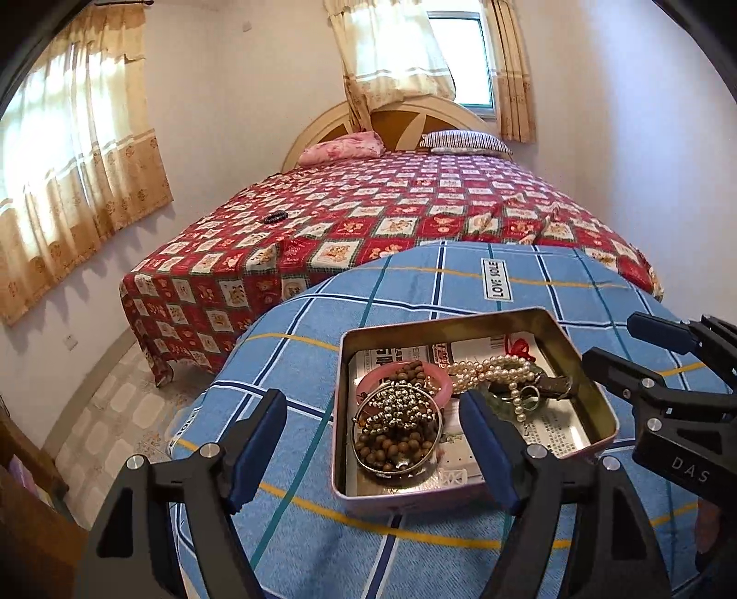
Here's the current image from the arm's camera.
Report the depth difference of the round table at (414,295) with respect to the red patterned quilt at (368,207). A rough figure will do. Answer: Just about -13 inches.
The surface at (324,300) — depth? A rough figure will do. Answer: Somewhere near 14 inches.
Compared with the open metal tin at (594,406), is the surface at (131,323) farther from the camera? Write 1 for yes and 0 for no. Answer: 1
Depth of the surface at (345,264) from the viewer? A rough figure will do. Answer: It's roughly 19 inches from the lens.
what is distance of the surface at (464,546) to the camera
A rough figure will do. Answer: It's 5 inches away.
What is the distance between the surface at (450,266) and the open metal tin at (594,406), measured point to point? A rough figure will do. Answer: Just about 11 inches.
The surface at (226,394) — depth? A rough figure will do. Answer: Roughly 10 inches.
